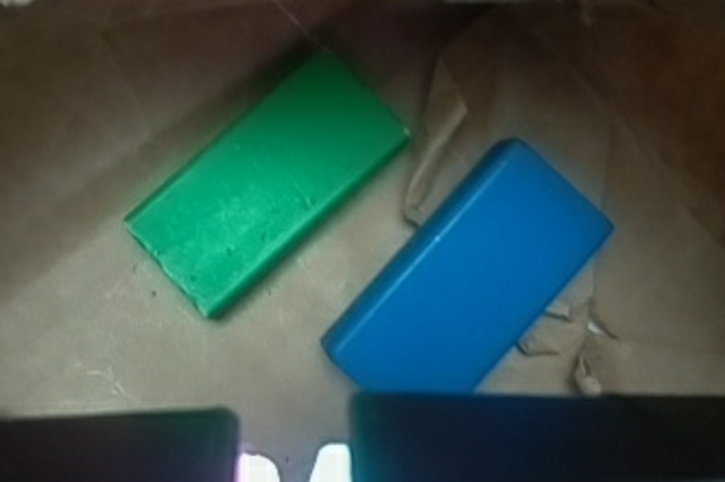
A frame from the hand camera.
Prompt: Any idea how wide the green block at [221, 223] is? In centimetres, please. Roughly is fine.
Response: ~3 cm

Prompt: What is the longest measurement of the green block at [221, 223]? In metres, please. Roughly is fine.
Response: ~0.06 m

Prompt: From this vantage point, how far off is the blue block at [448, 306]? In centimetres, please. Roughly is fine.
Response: ~15 cm

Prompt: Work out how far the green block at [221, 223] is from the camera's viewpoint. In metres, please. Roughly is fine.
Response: ~0.16 m

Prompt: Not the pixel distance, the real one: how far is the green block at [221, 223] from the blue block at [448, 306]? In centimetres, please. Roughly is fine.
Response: ~5 cm

